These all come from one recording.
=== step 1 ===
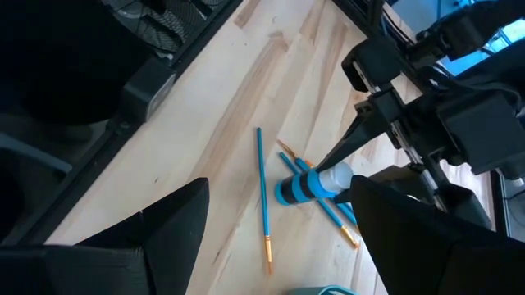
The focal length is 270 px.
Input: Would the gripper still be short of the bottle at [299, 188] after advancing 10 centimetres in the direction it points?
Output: Yes.
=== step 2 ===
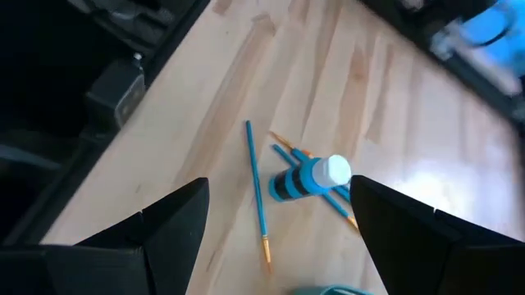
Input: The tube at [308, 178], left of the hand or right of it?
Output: right
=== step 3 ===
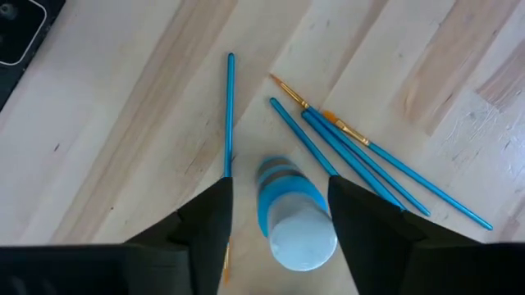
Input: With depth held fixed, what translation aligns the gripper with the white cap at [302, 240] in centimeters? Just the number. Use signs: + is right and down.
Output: 0.5, 1.0
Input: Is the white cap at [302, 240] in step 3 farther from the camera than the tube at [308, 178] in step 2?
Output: No.
